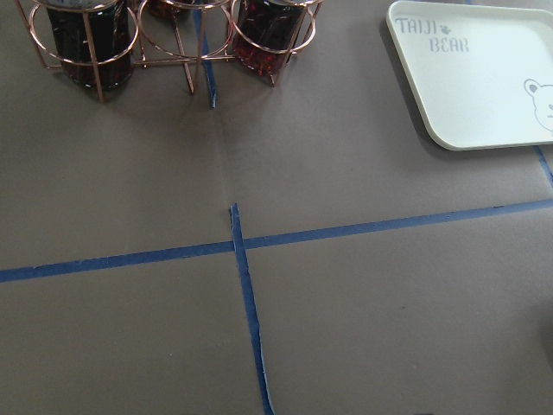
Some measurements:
Distance from camera: which is greater, pixel <331, 146> or pixel <90, 324>? Answer: Pixel <331, 146>.
how far away is pixel <423, 98> from pixel <212, 188>
Roughly is fine. Answer: ~28 cm.
Compared with pixel <423, 98>, is pixel <212, 188> farther from the camera? Answer: No.
Find out if pixel <145, 388> is farther than 45 cm from the camera Answer: No.
Along the viewing direction, how far away is pixel <142, 292>? Roughly is fine. Answer: ~33 cm.
Checking: how far is pixel <390, 207> from my camera right now? Roughly is fine. Answer: ~42 cm.
Between pixel <90, 324> and pixel <390, 207>, what's the distance? Roughly is fine. Answer: ~30 cm.
Between pixel <331, 146> and pixel <142, 292>, how far is it? Roughly is fine. Answer: ~24 cm.
